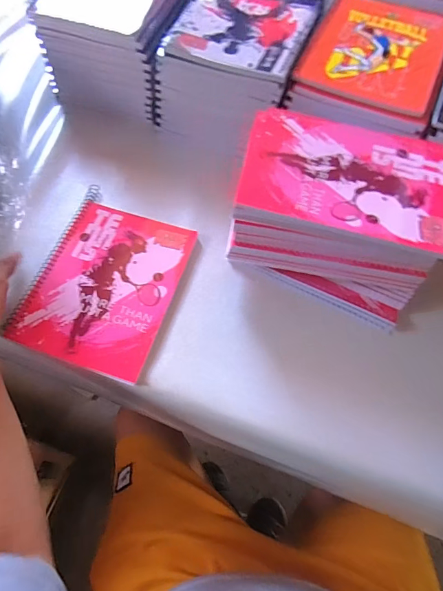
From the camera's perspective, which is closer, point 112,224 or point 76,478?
point 112,224

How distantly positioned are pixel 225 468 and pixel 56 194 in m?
0.93

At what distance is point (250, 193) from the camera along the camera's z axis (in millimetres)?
370

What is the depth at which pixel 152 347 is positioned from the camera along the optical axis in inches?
15.53

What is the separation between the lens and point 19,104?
541 mm

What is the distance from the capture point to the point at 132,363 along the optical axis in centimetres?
38.3

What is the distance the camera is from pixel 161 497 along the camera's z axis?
487 millimetres

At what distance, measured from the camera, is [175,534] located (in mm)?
455

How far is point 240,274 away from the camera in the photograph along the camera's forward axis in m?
0.45

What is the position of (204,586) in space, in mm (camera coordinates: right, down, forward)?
(-19, 327, 413)

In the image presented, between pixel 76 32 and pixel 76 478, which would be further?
pixel 76 478

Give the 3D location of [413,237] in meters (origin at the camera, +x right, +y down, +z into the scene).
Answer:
(0.168, -0.050, 0.358)

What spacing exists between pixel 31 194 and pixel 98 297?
0.17 meters

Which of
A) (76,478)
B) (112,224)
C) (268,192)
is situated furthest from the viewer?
(76,478)

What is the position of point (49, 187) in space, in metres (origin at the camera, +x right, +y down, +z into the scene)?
(-0.220, -0.137, 0.483)

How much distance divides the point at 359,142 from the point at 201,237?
196 mm

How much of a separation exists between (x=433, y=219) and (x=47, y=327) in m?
0.39

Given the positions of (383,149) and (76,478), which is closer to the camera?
(383,149)

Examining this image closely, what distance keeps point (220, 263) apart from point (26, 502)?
308 millimetres

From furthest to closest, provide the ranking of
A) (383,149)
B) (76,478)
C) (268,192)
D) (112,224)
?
(76,478), (112,224), (383,149), (268,192)

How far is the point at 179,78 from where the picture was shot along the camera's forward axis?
48.6cm

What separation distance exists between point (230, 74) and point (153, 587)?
1.964 feet

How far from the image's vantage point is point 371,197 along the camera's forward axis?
383mm
